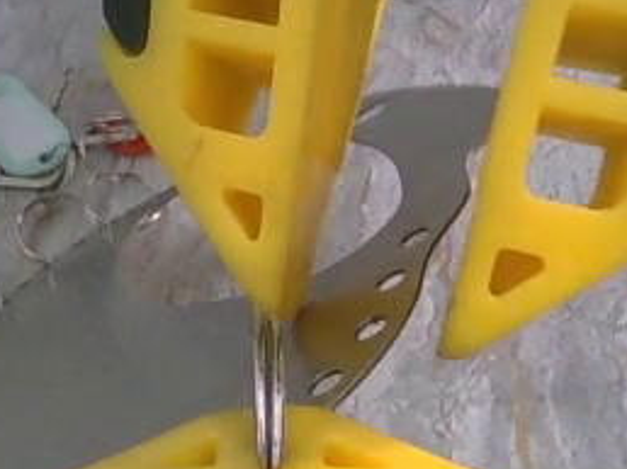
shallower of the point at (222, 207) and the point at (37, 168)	point at (222, 207)
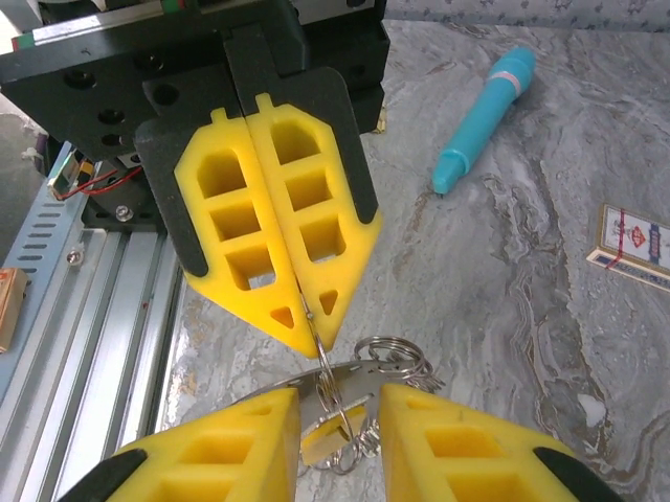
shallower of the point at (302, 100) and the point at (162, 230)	point at (302, 100)
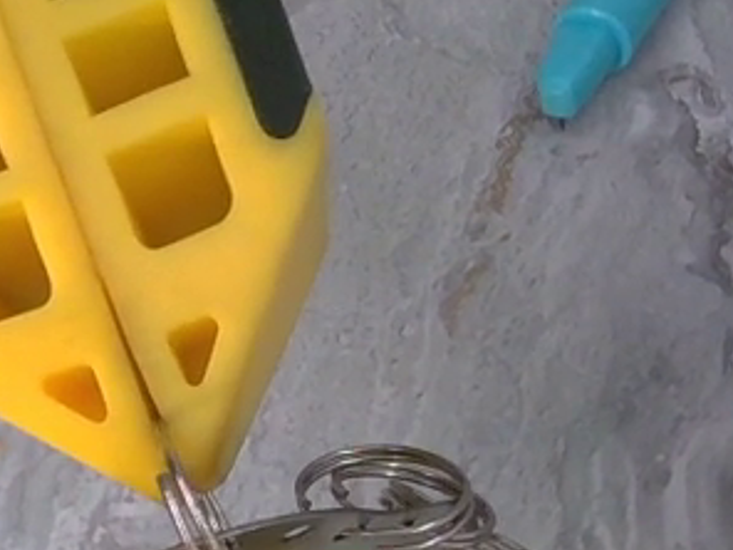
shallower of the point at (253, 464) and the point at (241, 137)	point at (241, 137)
